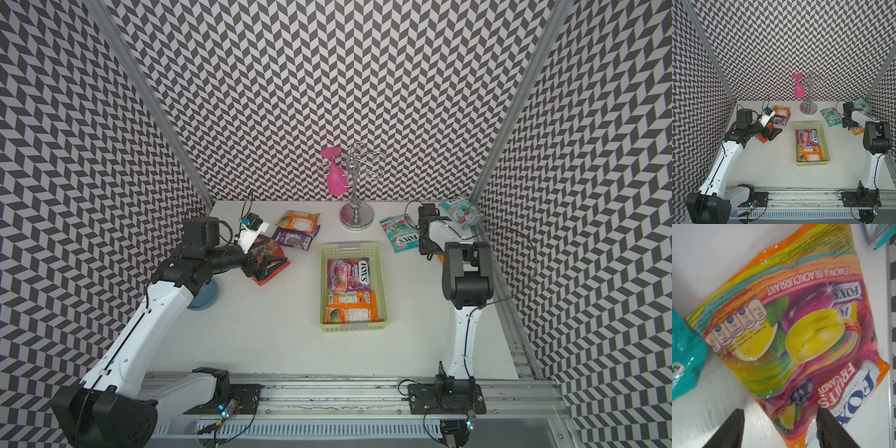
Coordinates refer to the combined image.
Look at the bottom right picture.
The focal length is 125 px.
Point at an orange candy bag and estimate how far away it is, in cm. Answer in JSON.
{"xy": [798, 332], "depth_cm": 9.0}
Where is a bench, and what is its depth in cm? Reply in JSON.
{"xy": [720, 262], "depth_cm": 8.1}
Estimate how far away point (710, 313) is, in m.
0.080
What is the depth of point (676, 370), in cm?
7.3
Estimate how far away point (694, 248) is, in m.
0.075
